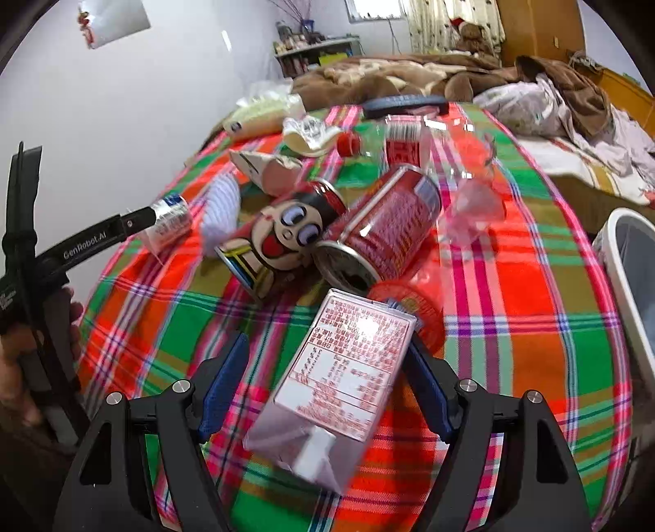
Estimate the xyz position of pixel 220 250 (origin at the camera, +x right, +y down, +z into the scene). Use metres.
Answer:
(-0.060, -0.012, 0.142)

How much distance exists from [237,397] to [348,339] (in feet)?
0.296

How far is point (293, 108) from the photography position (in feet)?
1.257

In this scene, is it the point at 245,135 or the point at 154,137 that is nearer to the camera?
the point at 245,135

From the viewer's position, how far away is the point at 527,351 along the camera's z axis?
0.338 feet

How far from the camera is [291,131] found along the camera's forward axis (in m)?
0.268

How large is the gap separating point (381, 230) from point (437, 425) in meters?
0.094

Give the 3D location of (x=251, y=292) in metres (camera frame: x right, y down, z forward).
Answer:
(-0.041, 0.013, 0.145)

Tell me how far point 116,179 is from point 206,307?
1093 mm

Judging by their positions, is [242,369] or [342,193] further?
[342,193]

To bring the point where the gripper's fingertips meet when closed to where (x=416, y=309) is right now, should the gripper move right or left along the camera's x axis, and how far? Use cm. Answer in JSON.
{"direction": "right", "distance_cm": 4.0}

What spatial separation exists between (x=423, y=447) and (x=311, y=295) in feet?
0.378

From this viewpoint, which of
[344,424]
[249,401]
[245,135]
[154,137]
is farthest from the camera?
[154,137]

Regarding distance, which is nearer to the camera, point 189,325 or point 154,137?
point 189,325

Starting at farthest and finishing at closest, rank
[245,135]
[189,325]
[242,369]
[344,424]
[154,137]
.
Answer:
[154,137], [245,135], [189,325], [242,369], [344,424]

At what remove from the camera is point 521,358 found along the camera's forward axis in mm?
102

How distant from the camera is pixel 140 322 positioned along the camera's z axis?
188 millimetres

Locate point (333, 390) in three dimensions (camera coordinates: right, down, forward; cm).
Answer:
(0.4, 3.8, 7.4)

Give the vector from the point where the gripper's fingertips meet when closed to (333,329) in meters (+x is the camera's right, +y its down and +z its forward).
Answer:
(0.003, -0.016, -0.041)

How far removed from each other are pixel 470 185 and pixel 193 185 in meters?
0.369

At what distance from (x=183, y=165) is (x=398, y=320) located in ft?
4.655

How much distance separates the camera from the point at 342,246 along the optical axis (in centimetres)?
12.2

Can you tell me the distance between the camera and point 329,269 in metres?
0.150

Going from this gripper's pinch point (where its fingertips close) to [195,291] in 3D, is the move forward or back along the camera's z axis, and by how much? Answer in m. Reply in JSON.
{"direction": "forward", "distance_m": 0.065}

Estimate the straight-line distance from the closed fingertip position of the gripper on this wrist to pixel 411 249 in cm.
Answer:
6.9

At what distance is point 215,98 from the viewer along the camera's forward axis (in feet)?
3.969

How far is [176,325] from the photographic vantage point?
17.5 cm
